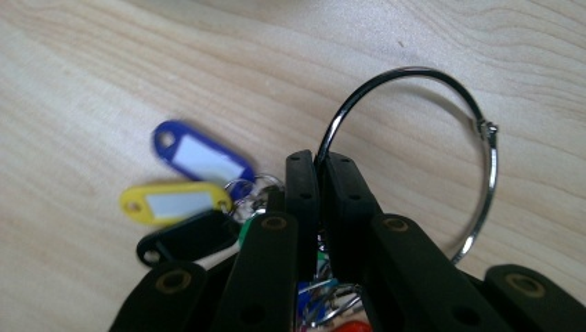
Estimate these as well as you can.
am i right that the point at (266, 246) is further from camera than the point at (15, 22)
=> Nope.
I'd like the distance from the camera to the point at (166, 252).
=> Maybe 13.0 centimeters.
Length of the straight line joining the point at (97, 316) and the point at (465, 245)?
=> Best guess: 17.7 centimeters.
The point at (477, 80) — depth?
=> Around 12.5 centimeters.
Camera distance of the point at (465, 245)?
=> Its depth is about 13.5 centimeters.
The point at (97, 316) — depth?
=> I'd say 14.5 centimeters.
